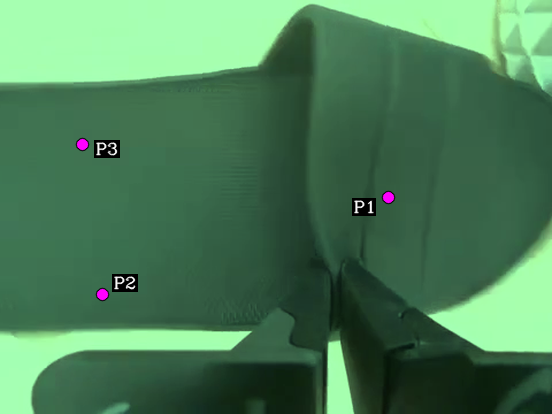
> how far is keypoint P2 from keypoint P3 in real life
54 mm.
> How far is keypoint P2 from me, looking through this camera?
132 mm.
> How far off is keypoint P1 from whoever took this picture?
129 mm.
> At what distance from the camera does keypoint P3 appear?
135 mm.
